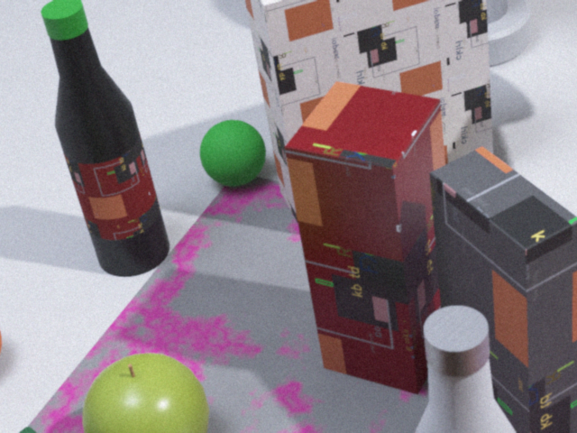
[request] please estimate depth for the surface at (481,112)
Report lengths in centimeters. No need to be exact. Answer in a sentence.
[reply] The depth is 98 cm.
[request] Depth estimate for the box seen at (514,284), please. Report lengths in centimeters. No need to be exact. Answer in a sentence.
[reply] I'd estimate 69 cm.
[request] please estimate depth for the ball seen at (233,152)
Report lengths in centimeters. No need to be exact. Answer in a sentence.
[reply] The ball seen at (233,152) sits about 102 cm away.
